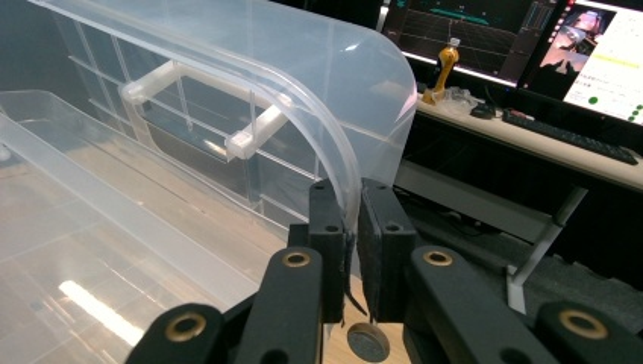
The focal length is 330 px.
[request] Give me the range from the camera to pixel (583, 150). [feet] Roughly is fine.
[reply] 3 ft
[request] Compute the norm of the vector from pixel (599, 138) to pixel (605, 219). [feet] Roughly is fine.
[reply] 2 ft
[request] What depth would a depth sensor at the camera report for pixel (563, 210)? [feet] Roughly is fine.
[reply] 4 ft
[request] Camera distance of pixel (599, 138)? [feet] Roughly is fine.
[reply] 4 ft
[request] Need depth of pixel (467, 109) from the camera. [feet] Roughly is fine.
[reply] 4 ft
[request] Depth to pixel (555, 117), please. [feet] Roughly is fine.
[reply] 4 ft
[request] Depth to pixel (605, 219), please. [feet] Roughly is fine.
[reply] 5 ft
